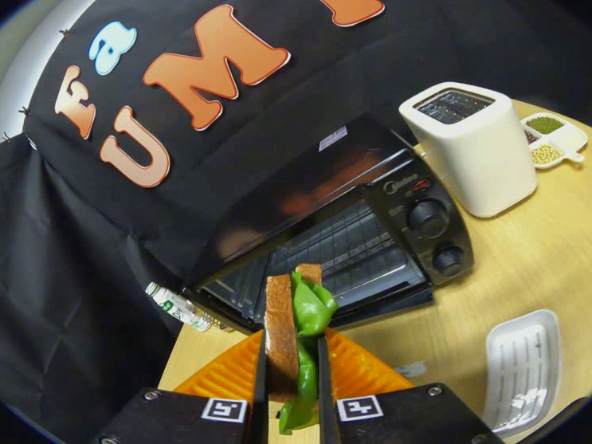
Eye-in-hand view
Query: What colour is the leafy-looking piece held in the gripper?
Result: It is bright green.
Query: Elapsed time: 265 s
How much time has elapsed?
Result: 265 seconds
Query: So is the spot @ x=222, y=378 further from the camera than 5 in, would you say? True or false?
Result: False
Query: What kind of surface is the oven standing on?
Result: A light wooden tabletop
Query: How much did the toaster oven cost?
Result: I can't tell the oven's price from this photo.
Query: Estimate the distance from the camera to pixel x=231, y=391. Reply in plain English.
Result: About 3.0 in.
